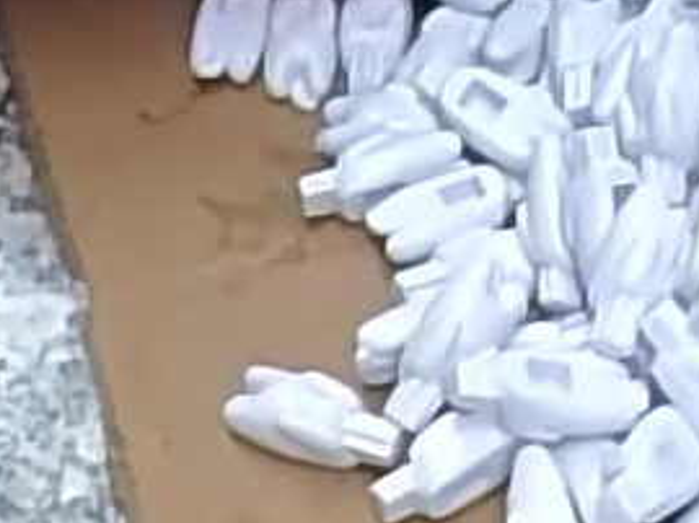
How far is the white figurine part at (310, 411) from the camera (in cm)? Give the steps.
Opposite edges: (225, 401), (398, 455)
Actual size ≈ 2.9 cm
Apparent size = √((398 − 225)² + (455 − 401)²) = 181 px
Focal length ≈ 1690 px
Distance = focal length × actual size / apparent size = 1690 × 2.9 / 181 = 27.1 cm
